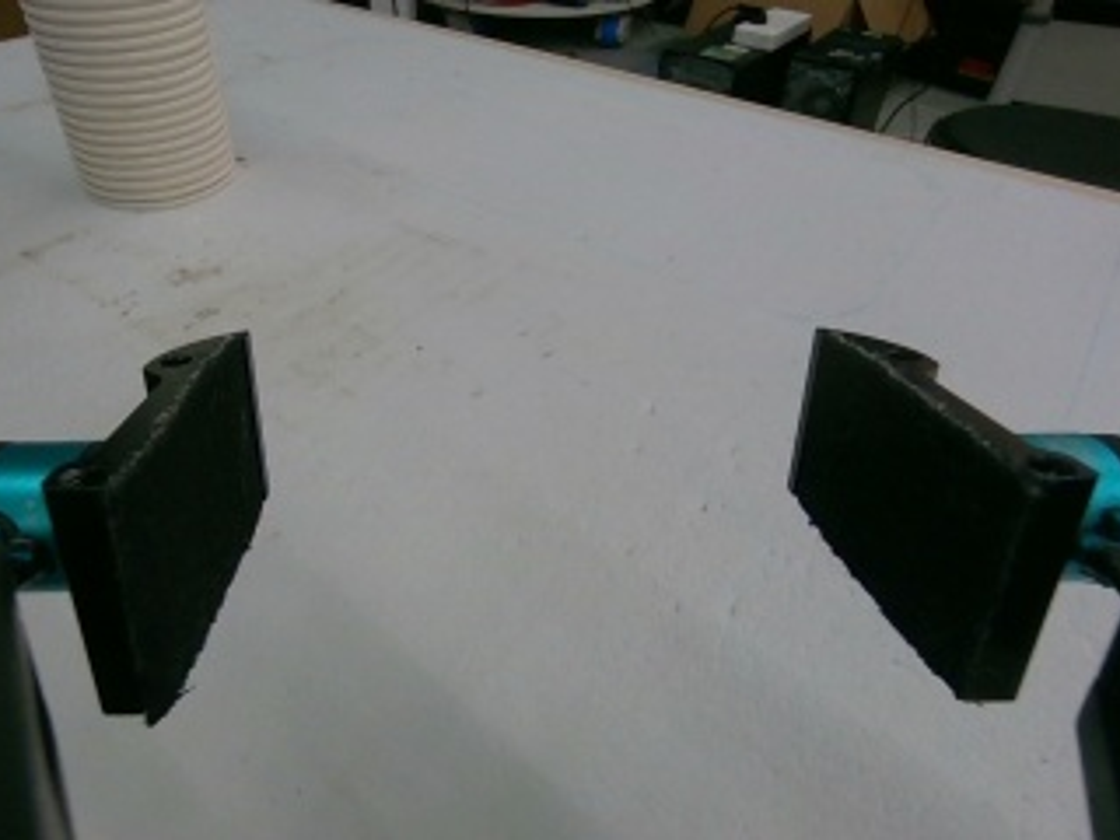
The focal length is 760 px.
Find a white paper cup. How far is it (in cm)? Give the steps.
Pixel: (120, 47)
Endpoints: (59, 112), (213, 79)
Apparent size = √((213 - 59)² + (112 - 79)²) = 157 px
Real size ≈ 6.6 cm
Distance = focal length × real size / apparent size = 760 × 6.6 / 157 = 31.9 cm
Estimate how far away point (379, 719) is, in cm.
16.4
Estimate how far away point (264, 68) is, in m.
0.507
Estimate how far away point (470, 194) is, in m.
0.360
